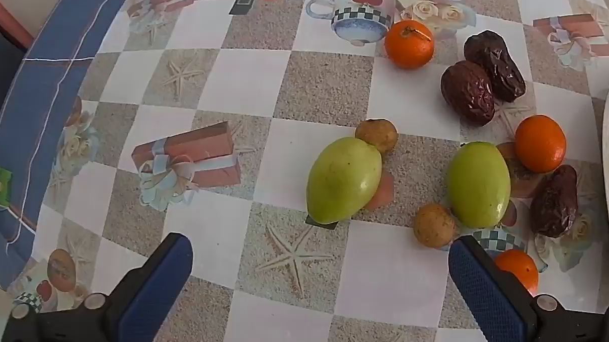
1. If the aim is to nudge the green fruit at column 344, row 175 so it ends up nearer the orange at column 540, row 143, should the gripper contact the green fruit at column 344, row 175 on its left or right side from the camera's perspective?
Left.
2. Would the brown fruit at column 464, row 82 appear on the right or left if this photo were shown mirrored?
Left.
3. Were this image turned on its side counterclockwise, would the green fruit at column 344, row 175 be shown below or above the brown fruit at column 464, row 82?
Below.
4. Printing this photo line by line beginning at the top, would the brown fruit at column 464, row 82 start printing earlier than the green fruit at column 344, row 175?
Yes.
